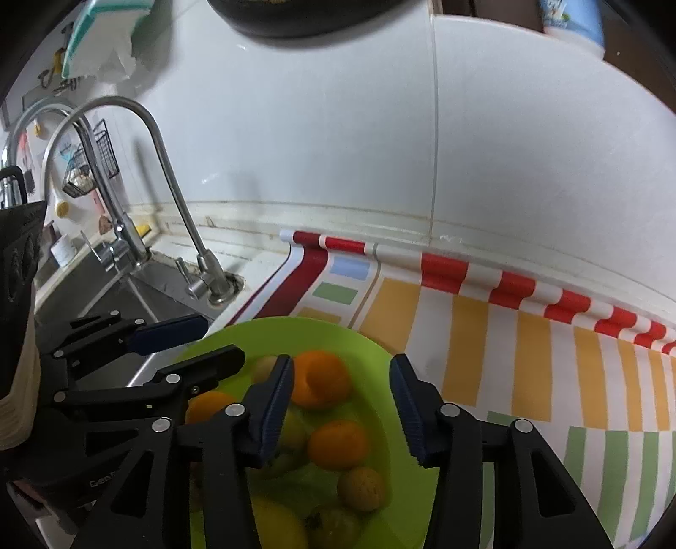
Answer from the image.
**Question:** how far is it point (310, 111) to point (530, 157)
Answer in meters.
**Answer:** Approximately 0.191m.

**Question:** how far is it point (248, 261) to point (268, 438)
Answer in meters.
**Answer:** Approximately 0.274m.

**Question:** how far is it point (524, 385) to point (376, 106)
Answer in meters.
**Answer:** Approximately 0.250m.

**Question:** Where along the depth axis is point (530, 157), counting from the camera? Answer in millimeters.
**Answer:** The depth is 141mm.

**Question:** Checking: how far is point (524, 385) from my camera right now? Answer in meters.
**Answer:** About 0.156m from the camera.

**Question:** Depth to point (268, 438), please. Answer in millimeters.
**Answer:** About 71mm from the camera.

